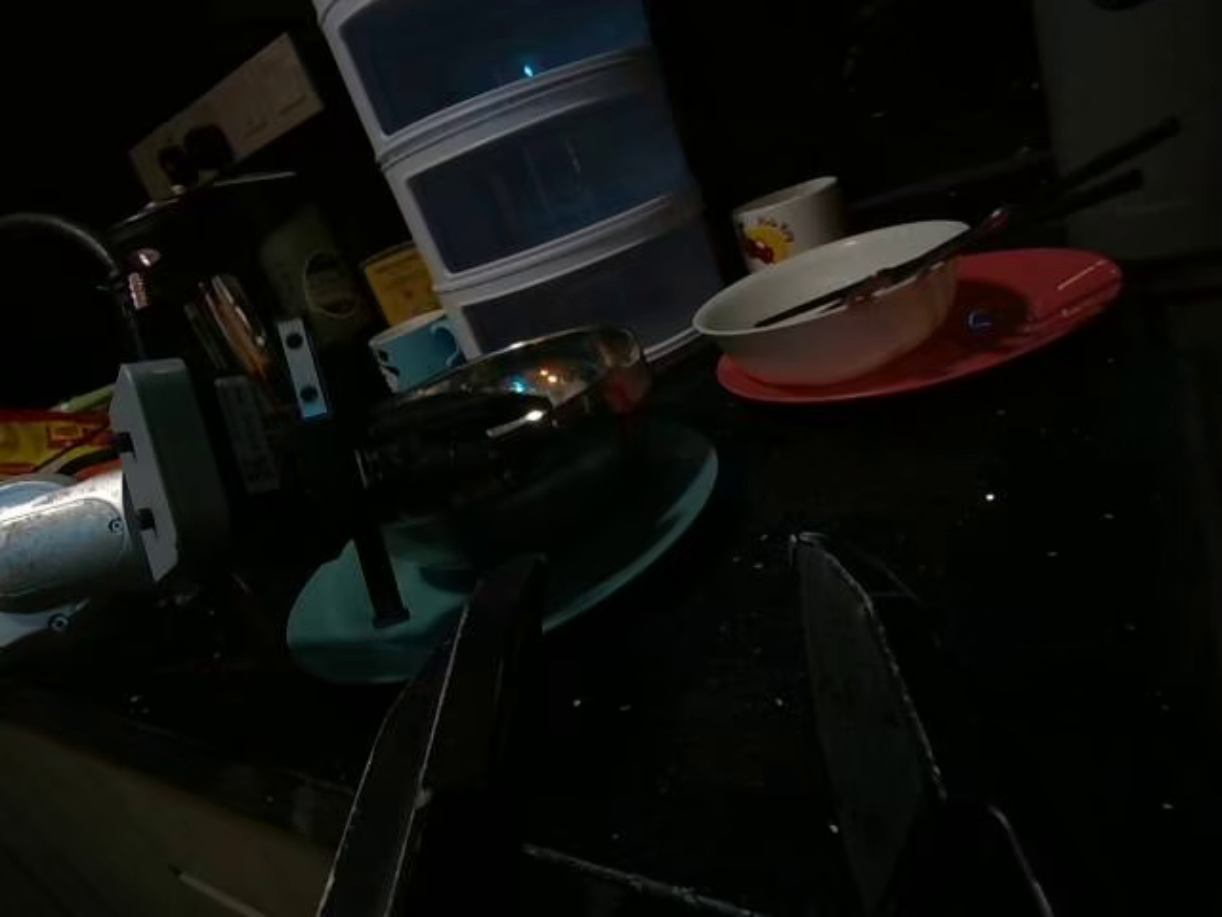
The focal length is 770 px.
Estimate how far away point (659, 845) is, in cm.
18.3
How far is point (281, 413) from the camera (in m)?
0.251
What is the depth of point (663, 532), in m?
0.302
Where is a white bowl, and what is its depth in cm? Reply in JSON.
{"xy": [829, 344], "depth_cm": 38.2}
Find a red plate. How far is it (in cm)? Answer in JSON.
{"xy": [1020, 300], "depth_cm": 40.7}
